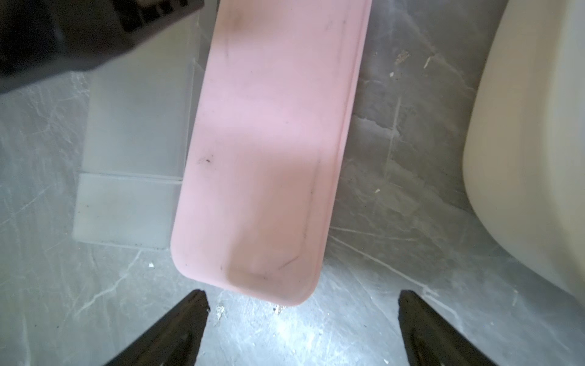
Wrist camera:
Sideways distance, fingertips to the pink pencil case seen at <268, 142> in m? Answer: left by 0.017
Estimate how much forward motion is left before the fingertips draw even with the pink pencil case seen at <268, 142>. Give it in m. Just the number. Answer: 0.051
